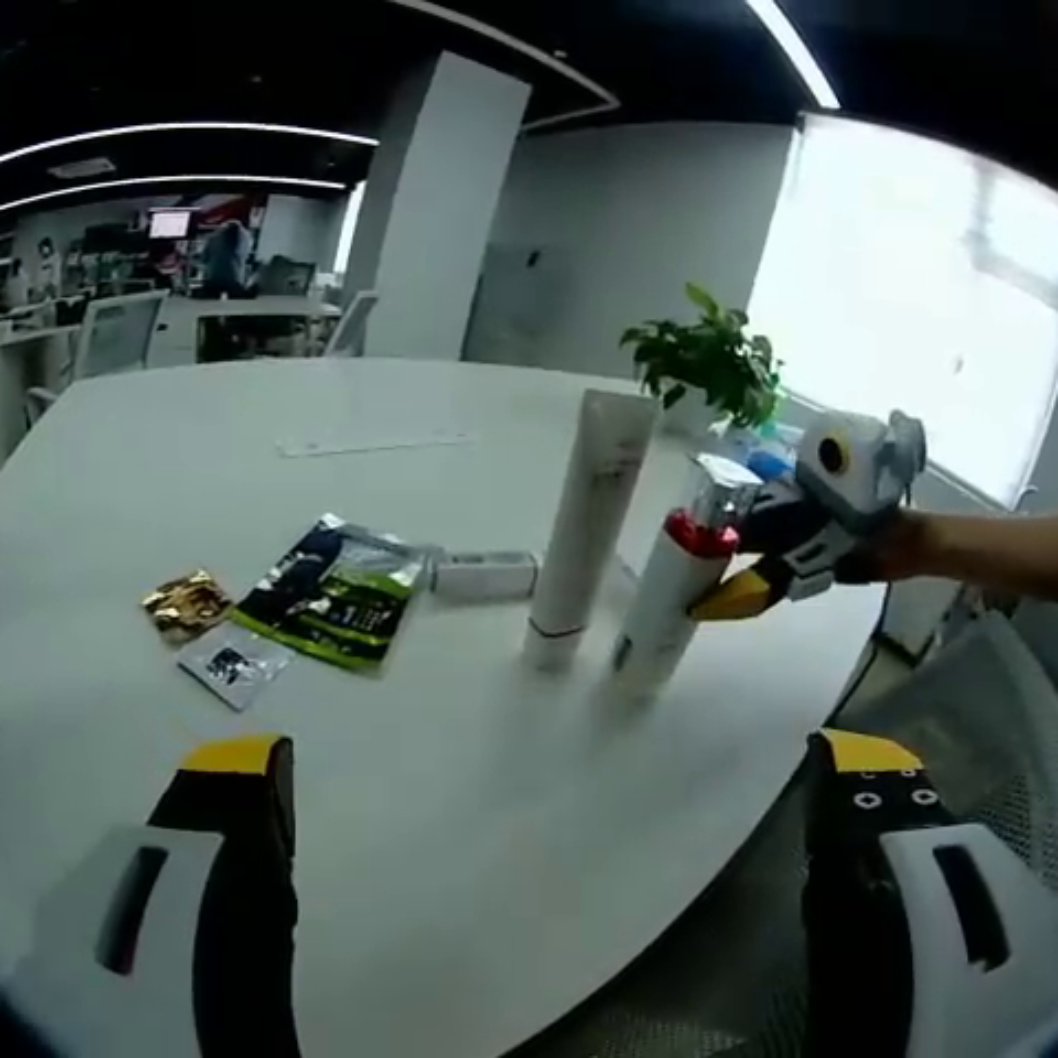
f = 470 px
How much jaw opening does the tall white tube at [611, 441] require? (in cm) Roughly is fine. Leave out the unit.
4

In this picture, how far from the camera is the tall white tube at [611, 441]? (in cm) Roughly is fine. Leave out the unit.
24

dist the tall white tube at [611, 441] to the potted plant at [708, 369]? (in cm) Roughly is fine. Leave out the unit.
84

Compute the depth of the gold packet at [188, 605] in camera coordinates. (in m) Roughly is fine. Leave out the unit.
0.25

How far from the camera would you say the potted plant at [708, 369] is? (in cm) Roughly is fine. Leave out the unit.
95

